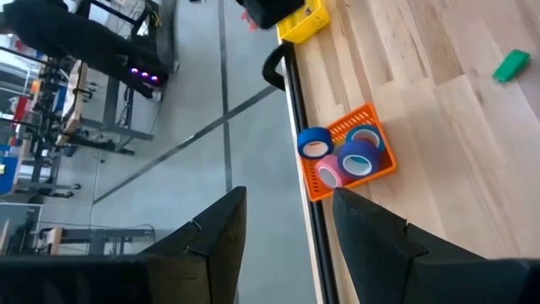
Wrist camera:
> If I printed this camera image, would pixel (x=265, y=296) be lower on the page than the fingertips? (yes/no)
Yes
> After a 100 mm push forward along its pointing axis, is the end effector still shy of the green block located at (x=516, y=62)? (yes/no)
Yes
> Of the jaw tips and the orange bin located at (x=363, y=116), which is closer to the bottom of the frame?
The jaw tips
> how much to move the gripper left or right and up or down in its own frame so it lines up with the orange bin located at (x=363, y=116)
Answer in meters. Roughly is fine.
Right 0.14 m, down 0.04 m
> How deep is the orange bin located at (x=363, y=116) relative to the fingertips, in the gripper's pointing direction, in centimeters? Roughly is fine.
34 cm
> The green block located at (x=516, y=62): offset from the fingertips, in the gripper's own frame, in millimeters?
Right 290 mm, up 48 mm, forward 255 mm
